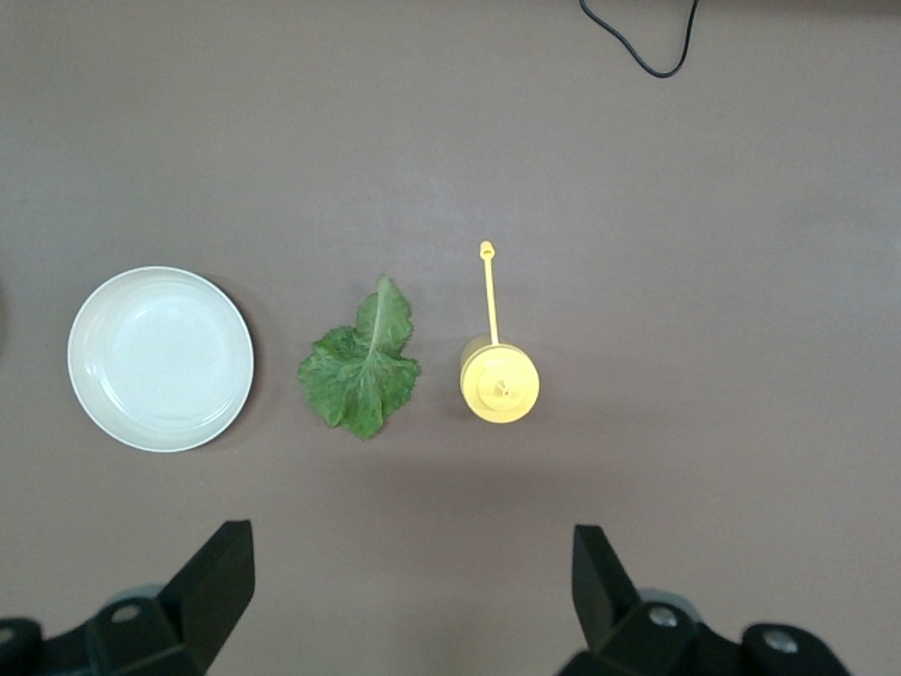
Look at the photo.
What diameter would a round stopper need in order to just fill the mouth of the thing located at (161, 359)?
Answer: around 18 centimeters
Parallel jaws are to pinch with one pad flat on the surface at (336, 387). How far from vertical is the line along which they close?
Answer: around 10°
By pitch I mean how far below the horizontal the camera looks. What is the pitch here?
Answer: around 86°
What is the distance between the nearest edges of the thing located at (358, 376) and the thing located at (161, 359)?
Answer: around 5 centimeters
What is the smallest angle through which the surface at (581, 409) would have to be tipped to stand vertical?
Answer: around 90°
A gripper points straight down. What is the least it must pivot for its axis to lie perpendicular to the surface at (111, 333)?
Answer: around 16°
